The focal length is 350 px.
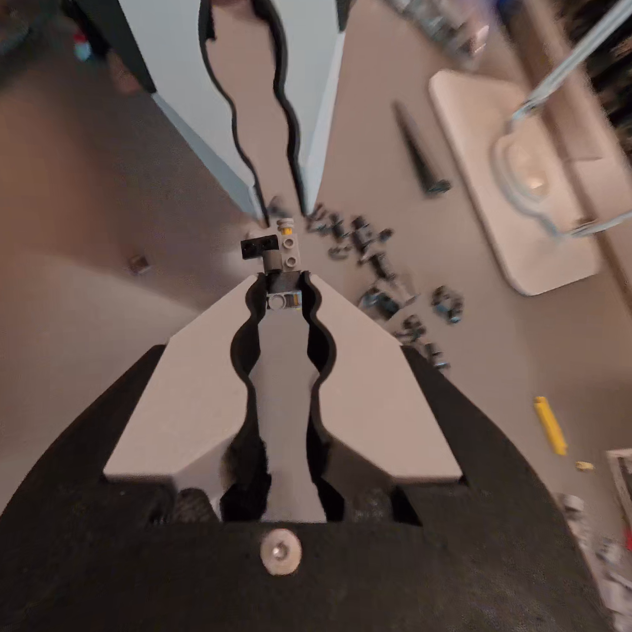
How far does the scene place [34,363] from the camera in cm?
13.2

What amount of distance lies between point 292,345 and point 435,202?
0.597 feet

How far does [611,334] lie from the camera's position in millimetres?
379

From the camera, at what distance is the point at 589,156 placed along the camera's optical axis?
18.73 inches

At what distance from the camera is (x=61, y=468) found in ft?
0.20

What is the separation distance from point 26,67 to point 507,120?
41.7 cm

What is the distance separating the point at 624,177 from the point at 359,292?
521 millimetres

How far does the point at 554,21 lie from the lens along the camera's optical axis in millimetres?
552

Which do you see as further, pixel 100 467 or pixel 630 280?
pixel 630 280

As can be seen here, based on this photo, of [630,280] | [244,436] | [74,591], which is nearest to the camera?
[74,591]

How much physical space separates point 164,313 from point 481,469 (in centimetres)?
14.3

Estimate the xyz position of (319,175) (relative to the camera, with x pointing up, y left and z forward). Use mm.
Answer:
(60, -1, 147)

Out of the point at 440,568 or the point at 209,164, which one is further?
the point at 209,164

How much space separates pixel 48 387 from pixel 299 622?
0.454 ft

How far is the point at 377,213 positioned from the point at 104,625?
251 millimetres

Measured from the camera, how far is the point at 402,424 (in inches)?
2.96

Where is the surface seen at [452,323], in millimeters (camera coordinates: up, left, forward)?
(-5, -97, 265)

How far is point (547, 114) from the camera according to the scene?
1.471 ft

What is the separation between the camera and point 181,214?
179 millimetres

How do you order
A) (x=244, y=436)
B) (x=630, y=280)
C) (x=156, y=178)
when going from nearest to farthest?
(x=244, y=436), (x=156, y=178), (x=630, y=280)

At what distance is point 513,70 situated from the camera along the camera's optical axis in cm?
43.0

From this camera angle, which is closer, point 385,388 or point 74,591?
point 74,591

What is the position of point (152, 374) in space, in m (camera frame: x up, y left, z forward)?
(-0.014, 0.039, 0.081)
